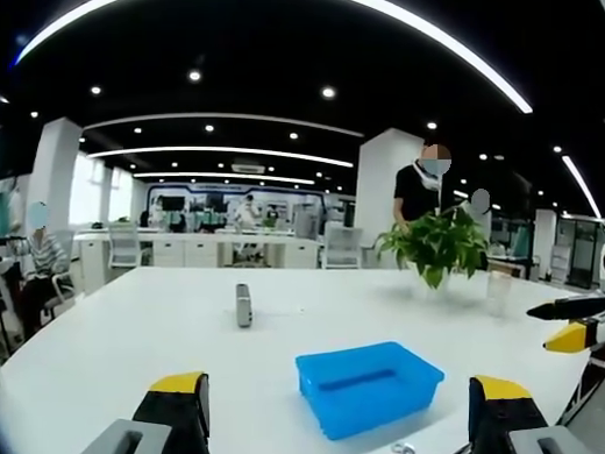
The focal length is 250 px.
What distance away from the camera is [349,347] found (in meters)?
0.420

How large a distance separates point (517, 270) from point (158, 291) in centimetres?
274.5

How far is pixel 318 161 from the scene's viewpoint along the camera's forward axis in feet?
16.757

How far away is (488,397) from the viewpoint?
0.056 meters

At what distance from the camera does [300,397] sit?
270 millimetres

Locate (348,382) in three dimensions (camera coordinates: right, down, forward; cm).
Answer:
(6.0, 22.3, 29.8)

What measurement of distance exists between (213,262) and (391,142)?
8.862 feet

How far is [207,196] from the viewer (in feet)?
17.649

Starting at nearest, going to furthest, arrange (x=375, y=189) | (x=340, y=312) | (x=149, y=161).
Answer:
(x=340, y=312)
(x=375, y=189)
(x=149, y=161)

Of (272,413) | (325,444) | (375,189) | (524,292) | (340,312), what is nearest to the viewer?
(325,444)

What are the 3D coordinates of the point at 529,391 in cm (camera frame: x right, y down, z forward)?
(35.1, 25.2, 19.0)

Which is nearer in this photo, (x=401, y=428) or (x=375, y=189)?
(x=401, y=428)

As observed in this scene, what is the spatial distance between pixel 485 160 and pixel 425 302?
390.0 cm

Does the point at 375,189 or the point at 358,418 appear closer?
the point at 358,418

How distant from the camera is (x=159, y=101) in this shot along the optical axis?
2.863 m

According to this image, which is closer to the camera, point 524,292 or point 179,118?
point 524,292

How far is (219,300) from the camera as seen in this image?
2.137 feet

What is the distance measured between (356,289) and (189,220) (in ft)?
16.805

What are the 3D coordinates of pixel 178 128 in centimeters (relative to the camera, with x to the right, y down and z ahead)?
(-235.1, -187.0, 391.2)

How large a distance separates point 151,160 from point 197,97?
10.770 feet

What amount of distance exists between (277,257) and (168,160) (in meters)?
4.282

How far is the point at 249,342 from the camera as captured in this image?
42.2 centimetres

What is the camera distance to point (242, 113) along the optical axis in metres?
3.469
